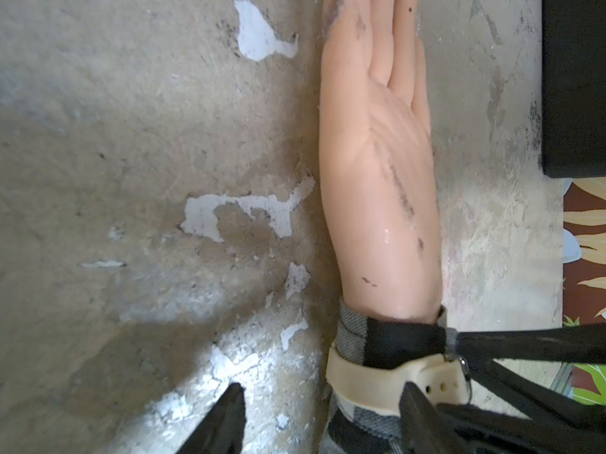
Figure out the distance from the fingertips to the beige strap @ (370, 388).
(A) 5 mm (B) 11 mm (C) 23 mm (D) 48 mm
(C)
